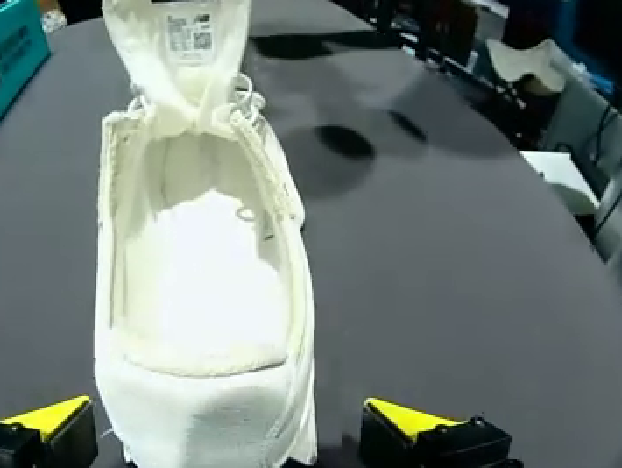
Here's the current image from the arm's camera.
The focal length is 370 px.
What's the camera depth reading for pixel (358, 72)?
45.4 cm
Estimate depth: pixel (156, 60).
16.2 cm
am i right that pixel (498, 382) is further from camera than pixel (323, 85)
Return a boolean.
false
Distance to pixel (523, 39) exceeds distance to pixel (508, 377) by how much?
242.2 cm
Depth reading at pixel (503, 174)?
33.3 cm
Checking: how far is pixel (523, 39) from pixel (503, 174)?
336.6 cm
